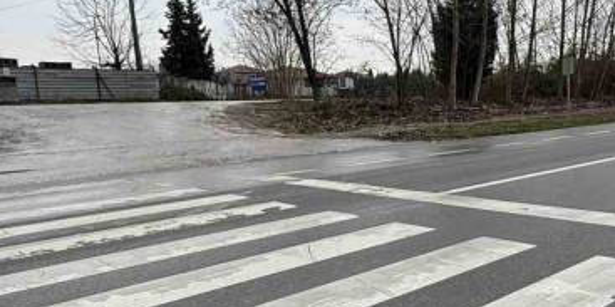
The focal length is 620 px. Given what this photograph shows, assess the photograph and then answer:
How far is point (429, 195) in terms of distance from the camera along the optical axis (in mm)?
8103

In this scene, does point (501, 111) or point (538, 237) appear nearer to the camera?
point (538, 237)

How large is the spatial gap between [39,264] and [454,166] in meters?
7.44

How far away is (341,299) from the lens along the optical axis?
418cm

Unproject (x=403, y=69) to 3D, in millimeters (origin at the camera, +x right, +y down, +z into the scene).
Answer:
(4854, -4027, 30437)

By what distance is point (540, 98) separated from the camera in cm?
3708

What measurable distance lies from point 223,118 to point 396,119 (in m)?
6.73

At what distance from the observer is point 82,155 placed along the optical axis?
51.9 ft

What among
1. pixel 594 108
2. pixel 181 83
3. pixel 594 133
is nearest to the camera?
pixel 594 133

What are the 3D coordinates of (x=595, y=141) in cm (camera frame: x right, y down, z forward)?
(749, -33, 1516)

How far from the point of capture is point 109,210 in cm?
816

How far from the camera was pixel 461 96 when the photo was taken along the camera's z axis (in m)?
36.1

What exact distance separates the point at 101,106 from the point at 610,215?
85.2ft

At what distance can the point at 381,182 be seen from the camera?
9.55 meters

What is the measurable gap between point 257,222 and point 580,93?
3729cm

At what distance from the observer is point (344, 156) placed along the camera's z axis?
13.8 metres

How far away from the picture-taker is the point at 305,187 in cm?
935

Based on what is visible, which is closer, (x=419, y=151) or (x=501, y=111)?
(x=419, y=151)

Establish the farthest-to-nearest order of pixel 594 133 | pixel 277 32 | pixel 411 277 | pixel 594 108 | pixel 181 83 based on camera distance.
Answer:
1. pixel 277 32
2. pixel 181 83
3. pixel 594 108
4. pixel 594 133
5. pixel 411 277

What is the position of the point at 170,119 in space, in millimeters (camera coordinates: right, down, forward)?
(-4908, -1141, 24539)

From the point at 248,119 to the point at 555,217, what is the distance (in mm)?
19017

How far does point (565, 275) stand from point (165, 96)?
114 ft

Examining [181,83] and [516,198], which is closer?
[516,198]
